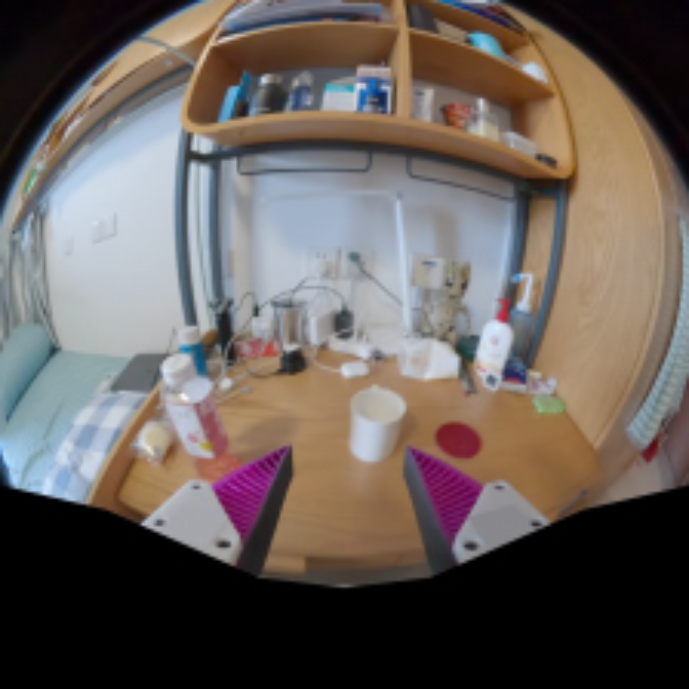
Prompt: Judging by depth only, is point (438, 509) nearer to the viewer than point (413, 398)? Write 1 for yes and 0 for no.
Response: 1

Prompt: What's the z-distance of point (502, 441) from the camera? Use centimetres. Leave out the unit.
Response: 40.3

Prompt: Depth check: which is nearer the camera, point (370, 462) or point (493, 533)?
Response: point (493, 533)

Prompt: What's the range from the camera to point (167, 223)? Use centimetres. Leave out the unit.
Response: 60.0

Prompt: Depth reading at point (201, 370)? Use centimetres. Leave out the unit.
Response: 49.8

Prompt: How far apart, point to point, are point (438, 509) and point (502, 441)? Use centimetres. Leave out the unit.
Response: 41.6

